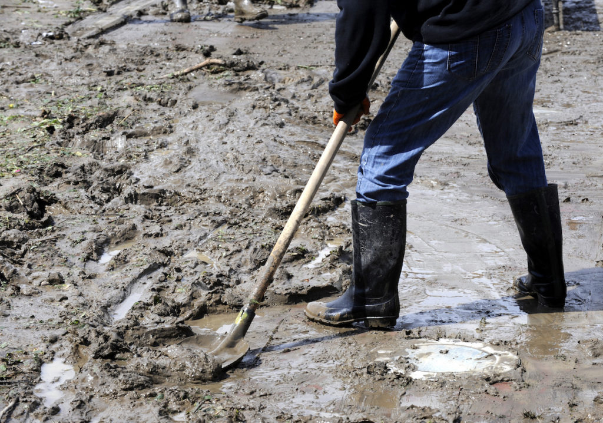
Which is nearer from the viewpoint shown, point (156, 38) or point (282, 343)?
point (282, 343)

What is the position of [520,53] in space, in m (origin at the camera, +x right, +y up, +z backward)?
(0.84, 0.60, -4.71)

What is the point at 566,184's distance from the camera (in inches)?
330

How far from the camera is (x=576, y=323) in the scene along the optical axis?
522 centimetres

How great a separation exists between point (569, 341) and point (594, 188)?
349 centimetres

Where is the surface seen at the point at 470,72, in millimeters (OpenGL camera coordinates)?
(616, 504, -4492)

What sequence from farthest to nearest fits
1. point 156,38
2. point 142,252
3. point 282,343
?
point 156,38, point 142,252, point 282,343

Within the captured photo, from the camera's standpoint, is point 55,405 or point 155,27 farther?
point 155,27

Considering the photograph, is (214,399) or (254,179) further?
(254,179)

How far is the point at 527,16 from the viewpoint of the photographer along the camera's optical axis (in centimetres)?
456

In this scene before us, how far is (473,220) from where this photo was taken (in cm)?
752

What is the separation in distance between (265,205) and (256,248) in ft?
4.30

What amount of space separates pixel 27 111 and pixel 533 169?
6.89m

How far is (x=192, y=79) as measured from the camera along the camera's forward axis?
12.3m

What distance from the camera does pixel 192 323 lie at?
5.60 m

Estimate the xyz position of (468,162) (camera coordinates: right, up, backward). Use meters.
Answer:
(1.25, 0.36, -9.27)

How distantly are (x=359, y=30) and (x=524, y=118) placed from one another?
41.9 inches

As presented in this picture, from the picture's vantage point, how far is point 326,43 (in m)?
16.3

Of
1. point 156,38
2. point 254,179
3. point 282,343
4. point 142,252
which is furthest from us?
point 156,38

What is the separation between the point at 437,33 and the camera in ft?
14.3

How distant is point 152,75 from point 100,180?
4331mm

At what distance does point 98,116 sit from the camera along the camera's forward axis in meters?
10.5

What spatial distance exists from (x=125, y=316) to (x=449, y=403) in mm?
1939
